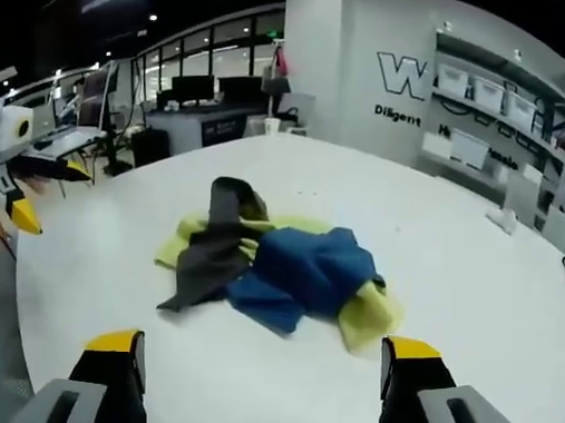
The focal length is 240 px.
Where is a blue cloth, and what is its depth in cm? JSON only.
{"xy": [304, 273], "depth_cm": 25.5}
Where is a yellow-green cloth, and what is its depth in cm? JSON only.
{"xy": [371, 315], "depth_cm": 20.8}
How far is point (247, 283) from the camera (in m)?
0.281
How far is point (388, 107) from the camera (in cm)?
197.4
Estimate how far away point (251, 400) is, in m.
0.171
